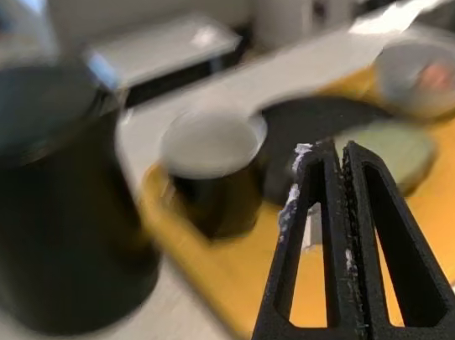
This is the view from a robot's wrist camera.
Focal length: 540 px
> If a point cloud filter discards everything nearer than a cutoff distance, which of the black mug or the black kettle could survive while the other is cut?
the black mug
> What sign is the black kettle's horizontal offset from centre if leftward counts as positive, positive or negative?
positive
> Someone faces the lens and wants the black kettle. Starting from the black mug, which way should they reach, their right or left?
right
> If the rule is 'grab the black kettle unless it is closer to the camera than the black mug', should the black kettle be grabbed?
no
